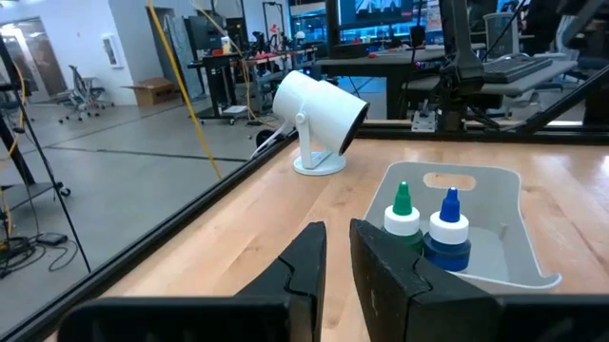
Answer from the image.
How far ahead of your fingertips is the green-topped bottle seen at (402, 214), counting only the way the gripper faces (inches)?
5 inches
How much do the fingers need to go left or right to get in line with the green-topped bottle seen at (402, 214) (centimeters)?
right 6 centimeters
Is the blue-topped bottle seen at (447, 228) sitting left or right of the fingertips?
right
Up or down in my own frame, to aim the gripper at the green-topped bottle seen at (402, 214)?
down
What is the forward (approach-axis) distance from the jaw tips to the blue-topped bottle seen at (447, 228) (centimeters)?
10 centimeters
